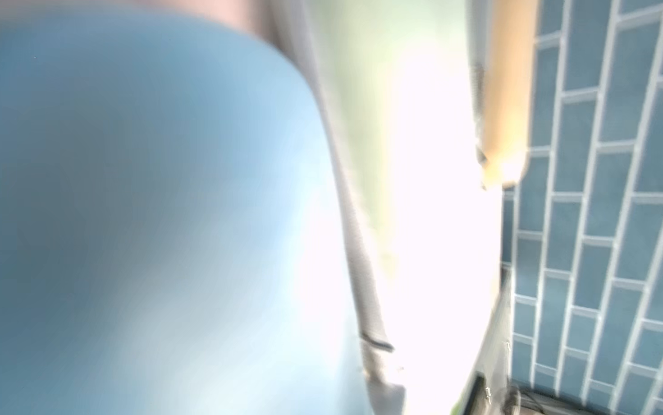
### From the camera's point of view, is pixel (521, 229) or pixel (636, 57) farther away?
pixel (521, 229)

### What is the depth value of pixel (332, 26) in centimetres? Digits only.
8.7

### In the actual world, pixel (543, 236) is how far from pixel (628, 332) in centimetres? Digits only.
19.3

